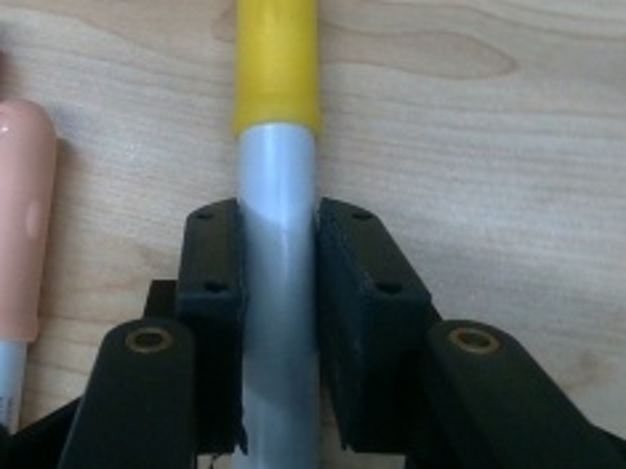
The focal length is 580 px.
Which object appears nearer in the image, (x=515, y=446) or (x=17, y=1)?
(x=515, y=446)

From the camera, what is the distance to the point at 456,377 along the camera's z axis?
0.221 feet

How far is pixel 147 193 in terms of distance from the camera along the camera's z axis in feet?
0.382

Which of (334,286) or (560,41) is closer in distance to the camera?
(334,286)

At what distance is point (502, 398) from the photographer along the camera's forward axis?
0.212ft

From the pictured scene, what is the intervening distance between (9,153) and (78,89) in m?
0.026

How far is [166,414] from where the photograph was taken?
58mm

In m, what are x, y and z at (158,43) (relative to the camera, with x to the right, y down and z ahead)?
(-0.034, -0.043, 0.125)

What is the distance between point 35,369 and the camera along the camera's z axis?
0.351 feet

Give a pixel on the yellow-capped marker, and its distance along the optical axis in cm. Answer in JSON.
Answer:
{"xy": [275, 147], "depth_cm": 9.4}

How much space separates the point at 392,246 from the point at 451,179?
4.2 centimetres

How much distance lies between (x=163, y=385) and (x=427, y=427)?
34 mm

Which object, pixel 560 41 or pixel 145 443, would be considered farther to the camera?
pixel 560 41

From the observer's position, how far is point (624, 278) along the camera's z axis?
11.8 cm

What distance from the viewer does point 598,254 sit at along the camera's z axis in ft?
0.391

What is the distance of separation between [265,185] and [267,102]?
0.014 meters

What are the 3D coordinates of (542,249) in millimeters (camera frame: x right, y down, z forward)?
(43, 3, 119)

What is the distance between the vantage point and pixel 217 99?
0.401 ft
